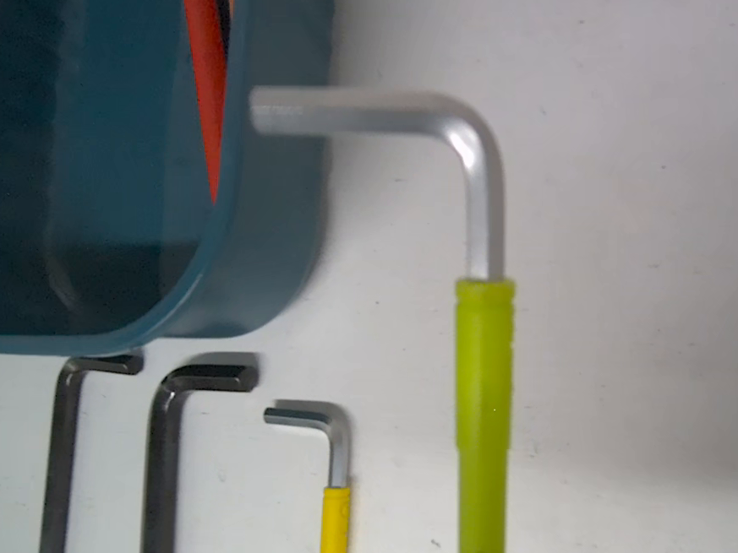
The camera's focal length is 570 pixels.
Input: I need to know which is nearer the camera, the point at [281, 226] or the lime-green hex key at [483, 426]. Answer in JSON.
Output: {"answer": "lime-green hex key at [483, 426]"}
